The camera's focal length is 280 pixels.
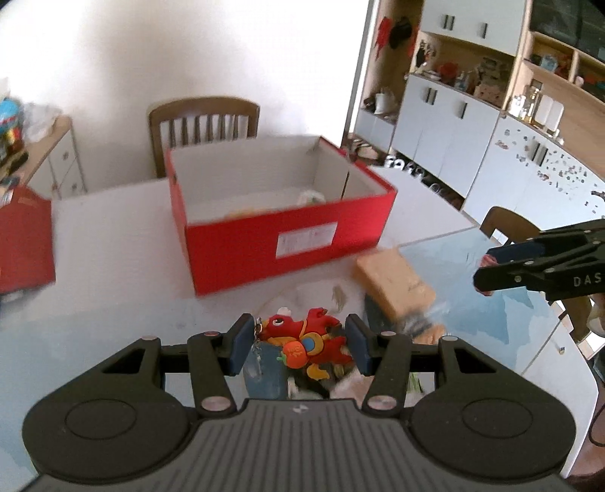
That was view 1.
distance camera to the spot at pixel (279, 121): 119.6 cm
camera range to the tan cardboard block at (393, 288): 34.1 cm
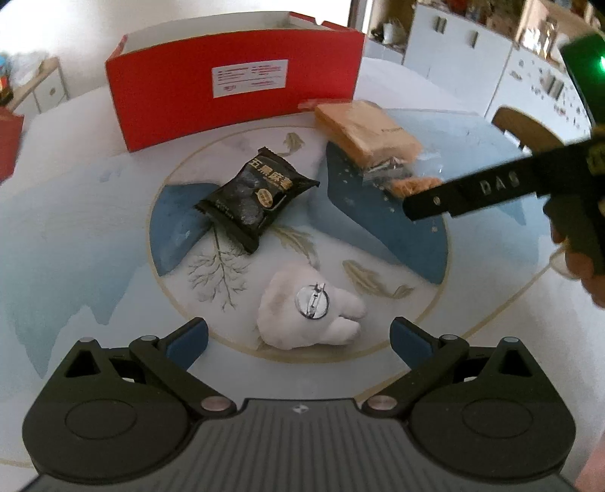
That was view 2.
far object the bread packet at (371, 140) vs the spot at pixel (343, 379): the bread packet at (371, 140)
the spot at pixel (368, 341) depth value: 15.6 cm
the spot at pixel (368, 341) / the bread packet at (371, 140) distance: 18.0 cm
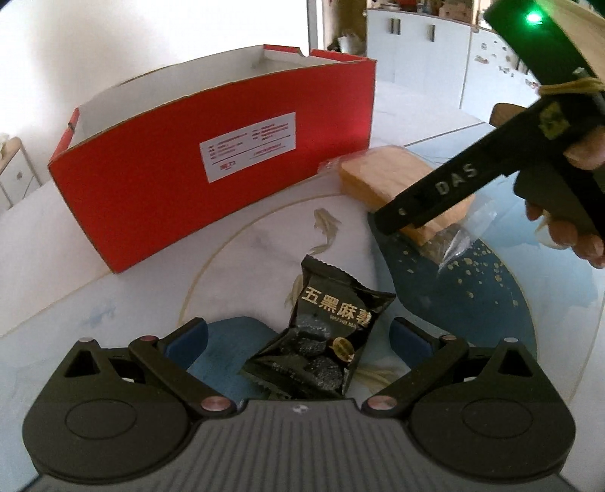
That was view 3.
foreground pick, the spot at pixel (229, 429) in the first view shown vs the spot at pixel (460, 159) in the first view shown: the spot at pixel (229, 429) in the first view shown
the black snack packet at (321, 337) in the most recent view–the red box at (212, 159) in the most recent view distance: 14.0 cm
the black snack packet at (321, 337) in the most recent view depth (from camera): 12.7 cm
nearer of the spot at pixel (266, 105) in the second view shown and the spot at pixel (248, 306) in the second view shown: the spot at pixel (248, 306) in the second view shown
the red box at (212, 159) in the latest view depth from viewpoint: 18.7 cm
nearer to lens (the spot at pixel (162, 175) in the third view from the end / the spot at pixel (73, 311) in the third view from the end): the spot at pixel (73, 311) in the third view from the end
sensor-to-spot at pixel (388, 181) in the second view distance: 23.5 cm
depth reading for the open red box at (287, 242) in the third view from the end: 32.6 cm
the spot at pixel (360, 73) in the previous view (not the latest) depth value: 43.8 cm
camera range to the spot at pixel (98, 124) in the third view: 25.8 cm
